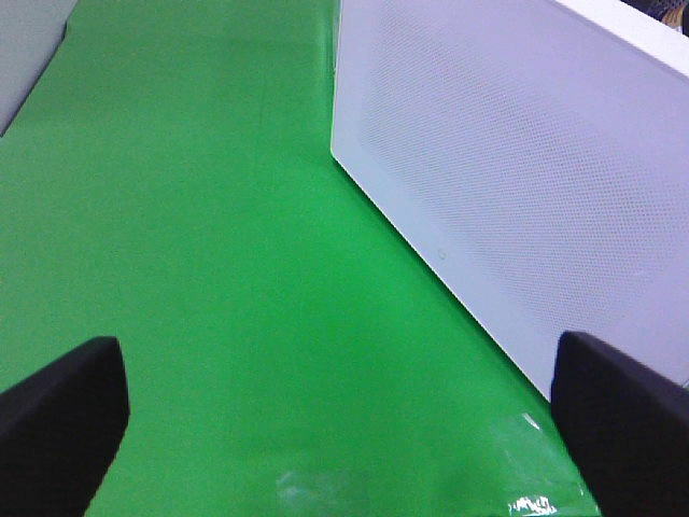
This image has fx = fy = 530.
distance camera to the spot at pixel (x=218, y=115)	596 mm
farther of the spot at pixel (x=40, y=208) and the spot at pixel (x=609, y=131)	the spot at pixel (x=40, y=208)
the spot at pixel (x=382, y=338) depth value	411 mm
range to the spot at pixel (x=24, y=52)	636 mm
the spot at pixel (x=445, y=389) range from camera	384 mm
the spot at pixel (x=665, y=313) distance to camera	272 mm
